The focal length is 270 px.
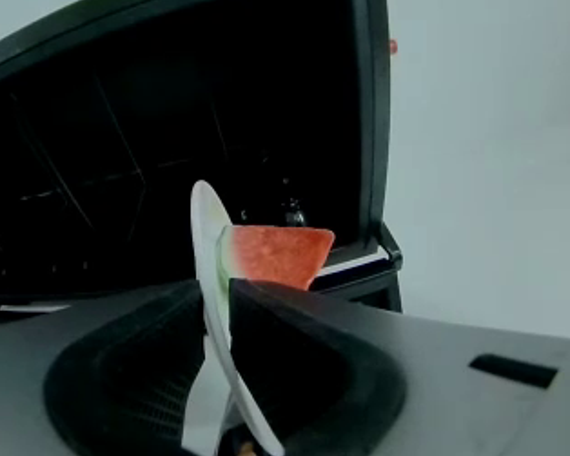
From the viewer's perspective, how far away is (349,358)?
6.8 centimetres

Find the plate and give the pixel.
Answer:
(204, 220)

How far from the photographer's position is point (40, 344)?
0.049 meters

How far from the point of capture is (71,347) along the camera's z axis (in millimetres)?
51

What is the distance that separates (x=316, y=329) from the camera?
78 mm
